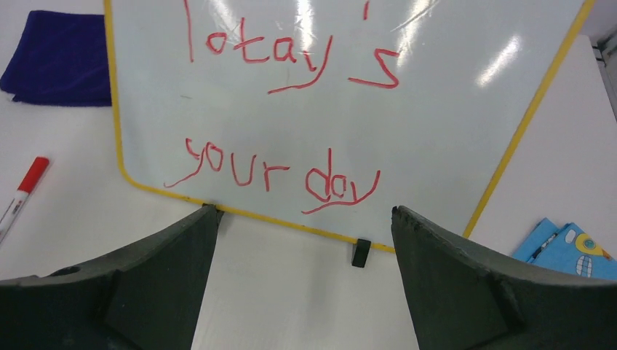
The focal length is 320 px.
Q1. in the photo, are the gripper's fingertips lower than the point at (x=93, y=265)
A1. No

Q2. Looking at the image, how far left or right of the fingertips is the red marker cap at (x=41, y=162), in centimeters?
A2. left: 29.4

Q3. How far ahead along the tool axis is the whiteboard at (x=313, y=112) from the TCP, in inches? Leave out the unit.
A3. 5.0

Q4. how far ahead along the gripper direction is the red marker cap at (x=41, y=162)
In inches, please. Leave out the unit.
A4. 5.9

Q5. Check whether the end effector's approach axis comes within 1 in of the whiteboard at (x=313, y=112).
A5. No

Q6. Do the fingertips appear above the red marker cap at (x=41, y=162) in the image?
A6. No

